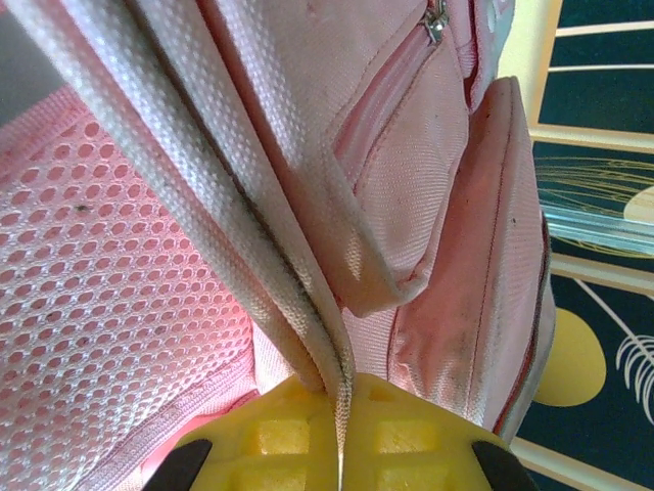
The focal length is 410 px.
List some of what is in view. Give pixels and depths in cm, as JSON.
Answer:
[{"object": "pale webbing strap", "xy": [236, 195], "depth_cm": 6.7}]

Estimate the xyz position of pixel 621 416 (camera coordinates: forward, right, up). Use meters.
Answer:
(0.672, 0.498, -0.283)

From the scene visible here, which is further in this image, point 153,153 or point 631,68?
point 631,68

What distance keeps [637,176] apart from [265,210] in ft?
2.424

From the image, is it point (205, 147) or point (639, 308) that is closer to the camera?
point (205, 147)

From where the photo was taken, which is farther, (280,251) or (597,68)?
(597,68)

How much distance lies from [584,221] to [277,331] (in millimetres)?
860

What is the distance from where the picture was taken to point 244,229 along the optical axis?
6.9cm

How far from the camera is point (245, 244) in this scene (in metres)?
0.069

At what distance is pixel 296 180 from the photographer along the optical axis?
0.075 m

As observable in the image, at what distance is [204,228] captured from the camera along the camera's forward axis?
0.070m

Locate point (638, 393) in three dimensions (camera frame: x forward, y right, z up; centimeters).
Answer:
(67.6, 52.9, -24.5)

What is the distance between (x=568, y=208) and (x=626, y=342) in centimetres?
25.9

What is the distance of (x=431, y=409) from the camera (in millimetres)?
74

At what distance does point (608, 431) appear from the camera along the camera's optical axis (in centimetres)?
67.0

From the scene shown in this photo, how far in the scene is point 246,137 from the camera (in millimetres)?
65

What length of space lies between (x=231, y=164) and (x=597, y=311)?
855 mm

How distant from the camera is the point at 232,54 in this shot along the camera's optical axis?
0.204ft
